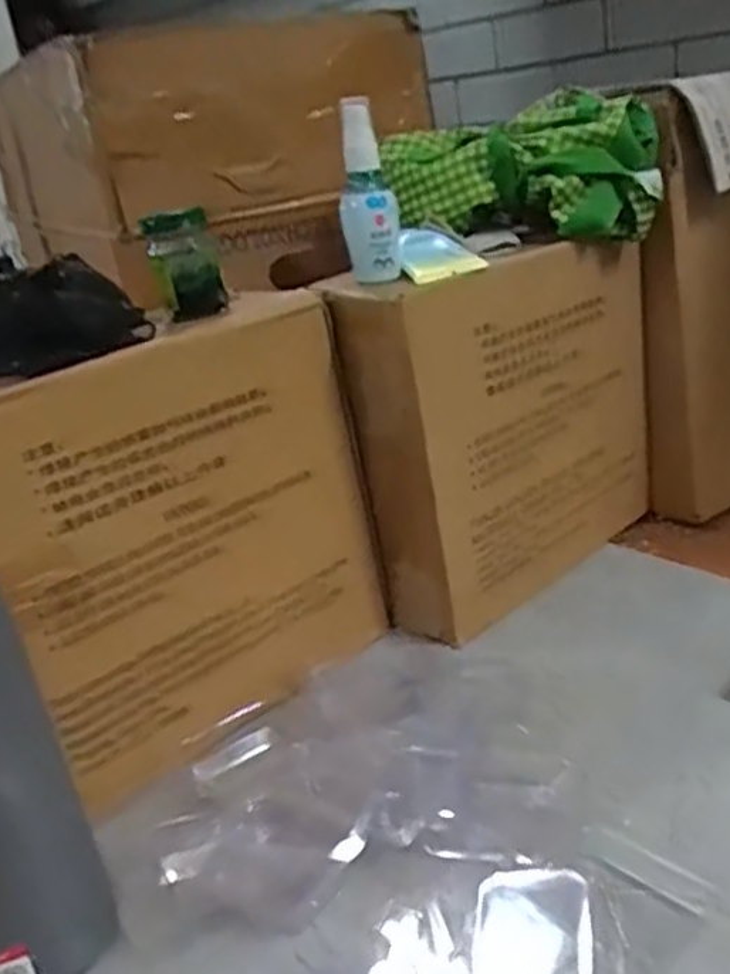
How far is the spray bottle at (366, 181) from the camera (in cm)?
62.4
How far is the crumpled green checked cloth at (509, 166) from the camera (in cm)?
72.9
